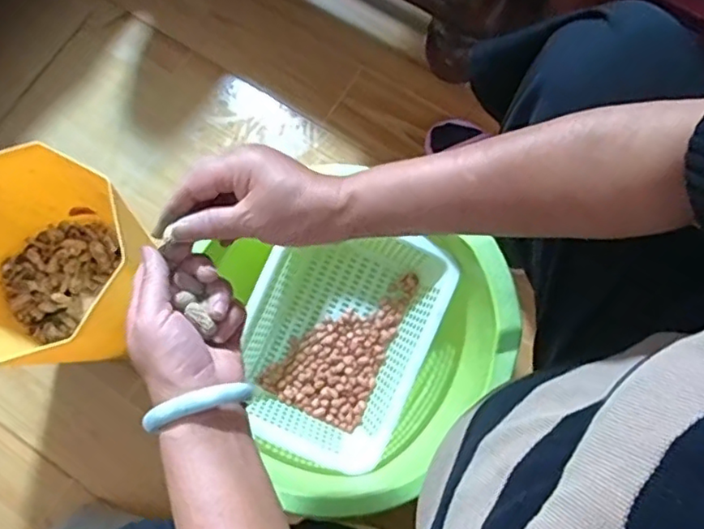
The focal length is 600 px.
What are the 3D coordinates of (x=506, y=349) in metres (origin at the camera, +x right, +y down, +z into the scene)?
(0.166, 0.091, 0.649)

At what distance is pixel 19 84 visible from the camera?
96.0 centimetres

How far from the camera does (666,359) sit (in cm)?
28.3

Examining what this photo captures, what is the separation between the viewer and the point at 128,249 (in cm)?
57.6

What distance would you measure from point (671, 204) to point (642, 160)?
0.03 m

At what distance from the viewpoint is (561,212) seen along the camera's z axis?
372 millimetres

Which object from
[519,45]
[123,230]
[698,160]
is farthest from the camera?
[123,230]

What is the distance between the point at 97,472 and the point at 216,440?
0.51m

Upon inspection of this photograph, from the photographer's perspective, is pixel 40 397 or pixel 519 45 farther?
pixel 40 397

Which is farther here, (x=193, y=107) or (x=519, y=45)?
(x=193, y=107)

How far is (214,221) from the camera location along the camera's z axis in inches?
16.45

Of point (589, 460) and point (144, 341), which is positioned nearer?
point (589, 460)

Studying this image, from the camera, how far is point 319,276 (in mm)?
812

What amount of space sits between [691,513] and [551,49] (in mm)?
338

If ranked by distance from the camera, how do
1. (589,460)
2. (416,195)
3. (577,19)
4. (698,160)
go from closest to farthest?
(589,460)
(698,160)
(416,195)
(577,19)

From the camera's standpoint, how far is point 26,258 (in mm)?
720

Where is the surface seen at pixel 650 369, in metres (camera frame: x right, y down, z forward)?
(0.141, 0.050, 0.284)

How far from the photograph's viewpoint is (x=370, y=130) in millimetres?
905

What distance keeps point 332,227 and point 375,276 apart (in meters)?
0.41

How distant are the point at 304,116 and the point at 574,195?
0.62 meters

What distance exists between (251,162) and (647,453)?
0.935ft

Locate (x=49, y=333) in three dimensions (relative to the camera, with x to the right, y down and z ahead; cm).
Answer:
(-37.0, 8.4, 73.6)

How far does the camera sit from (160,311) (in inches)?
15.85
